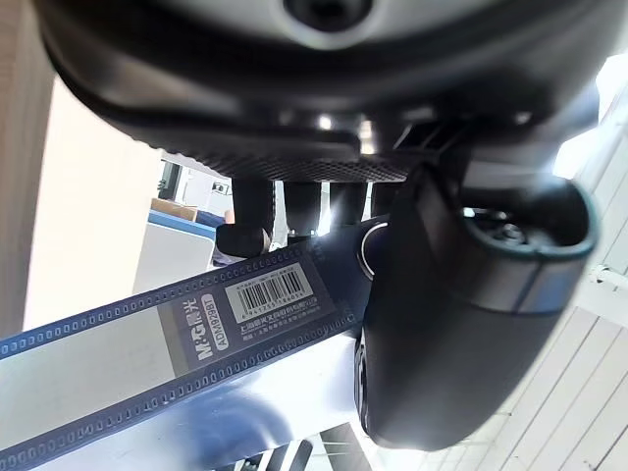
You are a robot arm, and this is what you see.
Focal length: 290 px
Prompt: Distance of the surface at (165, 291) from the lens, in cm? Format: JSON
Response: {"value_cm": 9.6}

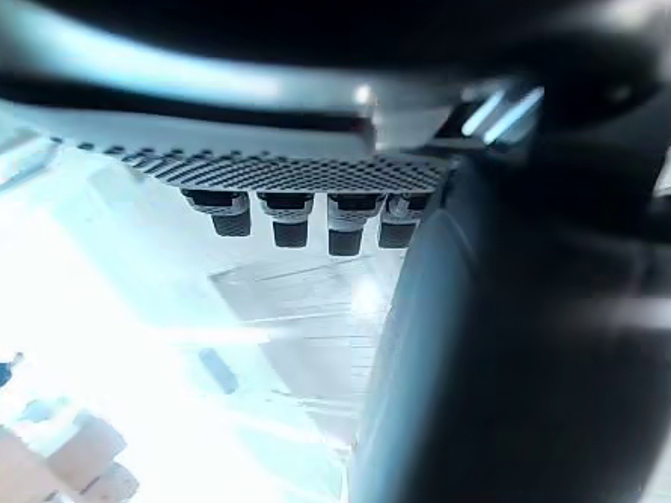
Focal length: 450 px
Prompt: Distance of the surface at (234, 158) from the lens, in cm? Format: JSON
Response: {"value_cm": 6.5}

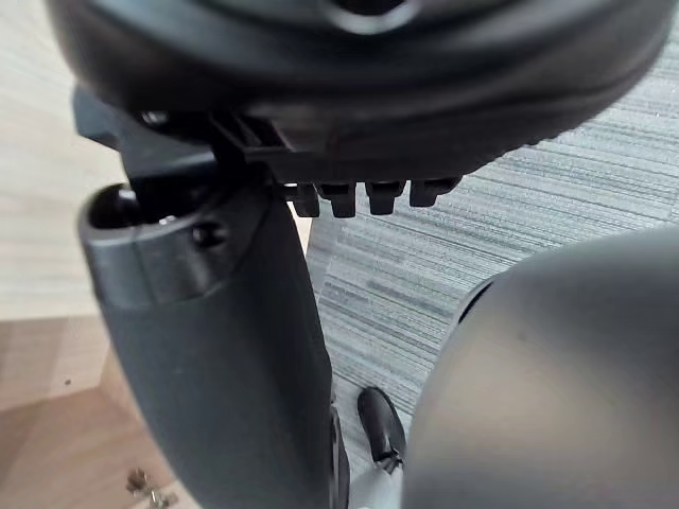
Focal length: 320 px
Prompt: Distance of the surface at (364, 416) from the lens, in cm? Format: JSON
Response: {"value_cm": 60.2}

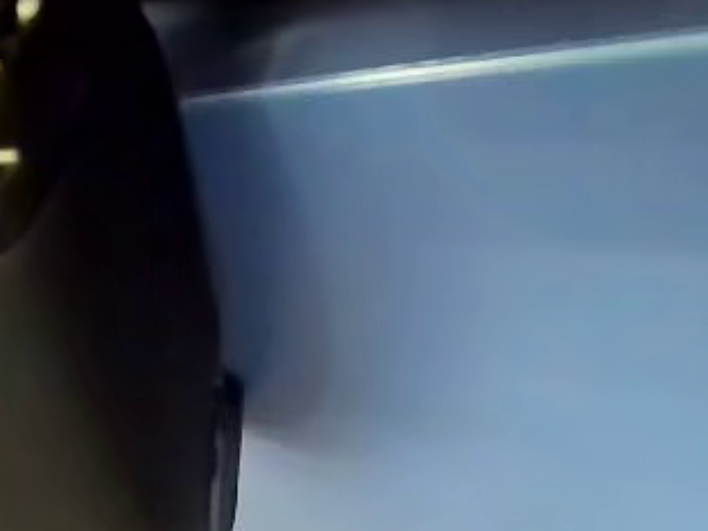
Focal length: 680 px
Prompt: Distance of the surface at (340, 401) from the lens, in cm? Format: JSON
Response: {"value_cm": 9.4}

